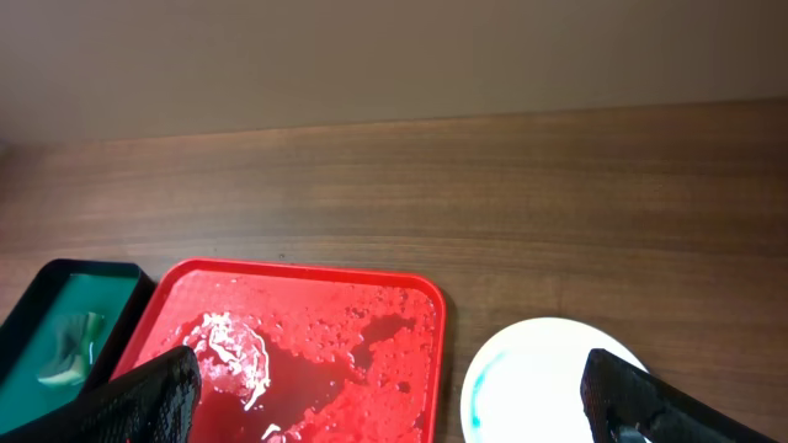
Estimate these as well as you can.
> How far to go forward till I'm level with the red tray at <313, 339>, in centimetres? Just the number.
31
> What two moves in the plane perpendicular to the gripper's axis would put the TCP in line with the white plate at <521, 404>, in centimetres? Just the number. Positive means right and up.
+13, -27
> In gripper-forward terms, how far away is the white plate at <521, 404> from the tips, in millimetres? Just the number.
217
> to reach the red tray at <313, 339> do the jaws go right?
No
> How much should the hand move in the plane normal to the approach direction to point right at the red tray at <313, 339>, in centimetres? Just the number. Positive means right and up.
-10, -26
